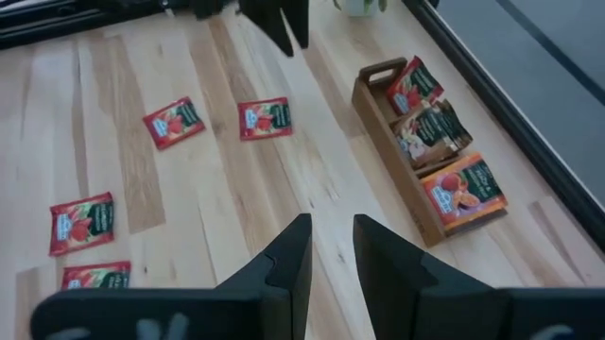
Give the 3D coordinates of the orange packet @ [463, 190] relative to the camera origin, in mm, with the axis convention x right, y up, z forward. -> (179, -20, 343)
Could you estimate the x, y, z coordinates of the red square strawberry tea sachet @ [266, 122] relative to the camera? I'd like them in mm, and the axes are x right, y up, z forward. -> (-55, 73, 451)
